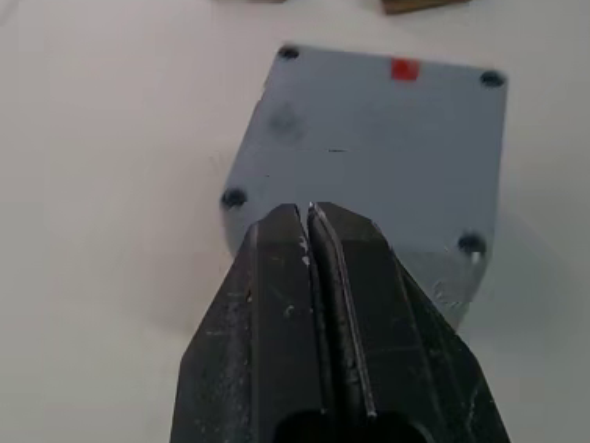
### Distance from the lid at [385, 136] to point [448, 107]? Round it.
Approx. 2 cm.

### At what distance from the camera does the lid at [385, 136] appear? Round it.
Approx. 18 cm.

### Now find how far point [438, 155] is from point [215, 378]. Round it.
Approx. 13 cm.

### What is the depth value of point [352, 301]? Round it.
Approx. 7 cm.

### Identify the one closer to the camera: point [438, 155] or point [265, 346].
Point [265, 346].

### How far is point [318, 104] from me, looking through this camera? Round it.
Approx. 19 cm.

